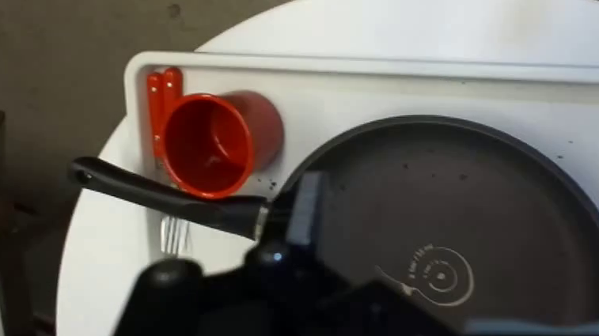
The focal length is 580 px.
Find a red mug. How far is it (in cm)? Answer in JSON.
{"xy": [221, 134], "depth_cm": 57.8}
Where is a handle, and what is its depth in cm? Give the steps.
Location: (229, 215)
Endpoints: (70, 171), (258, 218)
Span in the image = √((258 − 70)² + (218 − 171)²) = 194 px
Real span ≈ 18.5 cm
Distance = focal length × real span ÷ span in the image = 580 × 18.5 ÷ 194 = 55.3 cm
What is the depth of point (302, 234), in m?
0.125
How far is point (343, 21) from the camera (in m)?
0.532
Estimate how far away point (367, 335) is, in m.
0.087
